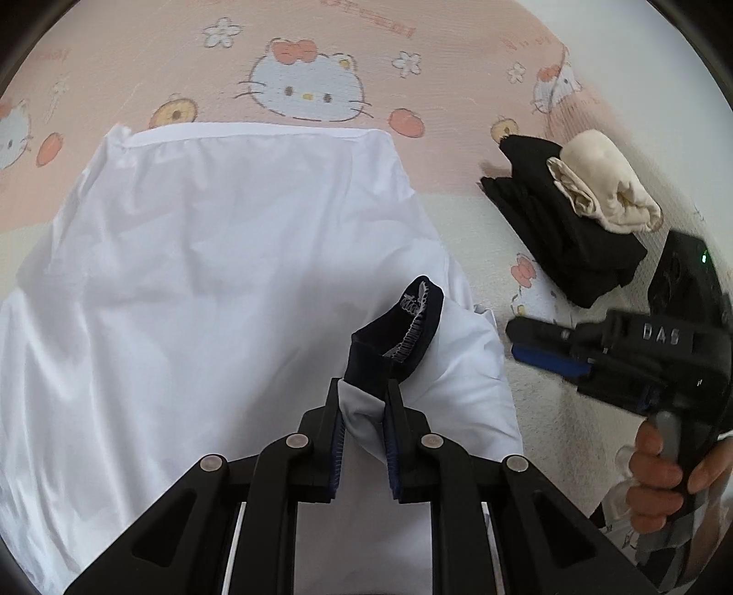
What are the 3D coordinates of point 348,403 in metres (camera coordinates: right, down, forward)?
(-0.005, 0.035, 0.105)

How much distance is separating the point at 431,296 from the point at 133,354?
0.16 m

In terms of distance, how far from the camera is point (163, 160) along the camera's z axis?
8.19 inches

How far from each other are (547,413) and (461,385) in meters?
0.10

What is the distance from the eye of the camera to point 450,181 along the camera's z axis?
32.5 centimetres

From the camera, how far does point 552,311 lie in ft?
0.76

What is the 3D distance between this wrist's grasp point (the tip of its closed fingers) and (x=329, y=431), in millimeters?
50

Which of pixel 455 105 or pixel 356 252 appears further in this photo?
pixel 455 105

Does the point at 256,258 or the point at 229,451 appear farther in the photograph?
the point at 256,258

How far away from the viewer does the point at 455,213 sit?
27.8cm

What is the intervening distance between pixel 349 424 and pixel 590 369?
0.16m

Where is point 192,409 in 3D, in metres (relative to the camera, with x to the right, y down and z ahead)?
(-0.081, 0.046, 0.111)

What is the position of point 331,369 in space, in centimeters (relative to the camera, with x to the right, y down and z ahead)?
(-1.5, 2.9, 14.1)

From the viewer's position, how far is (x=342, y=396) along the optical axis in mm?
105

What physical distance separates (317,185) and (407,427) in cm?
21.7

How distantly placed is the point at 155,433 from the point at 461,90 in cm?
59.9

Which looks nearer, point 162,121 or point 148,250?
point 148,250

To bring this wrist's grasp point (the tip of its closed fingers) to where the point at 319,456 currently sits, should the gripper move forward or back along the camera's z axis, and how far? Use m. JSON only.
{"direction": "back", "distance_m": 0.058}

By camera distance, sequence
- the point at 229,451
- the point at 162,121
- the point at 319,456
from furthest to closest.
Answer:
1. the point at 162,121
2. the point at 229,451
3. the point at 319,456

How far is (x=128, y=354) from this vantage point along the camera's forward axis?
0.11m

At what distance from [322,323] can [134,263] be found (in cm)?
13.6

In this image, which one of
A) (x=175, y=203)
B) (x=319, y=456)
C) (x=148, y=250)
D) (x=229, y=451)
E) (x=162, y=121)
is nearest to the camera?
(x=319, y=456)

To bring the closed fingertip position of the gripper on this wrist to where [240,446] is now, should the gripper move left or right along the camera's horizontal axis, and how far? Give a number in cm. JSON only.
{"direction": "left", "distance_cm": 5.5}

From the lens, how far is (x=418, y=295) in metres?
0.14

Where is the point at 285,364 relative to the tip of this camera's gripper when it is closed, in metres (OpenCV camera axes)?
(-0.038, -0.009, 0.006)

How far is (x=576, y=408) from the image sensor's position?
0.18m

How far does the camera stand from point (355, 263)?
18.6 centimetres
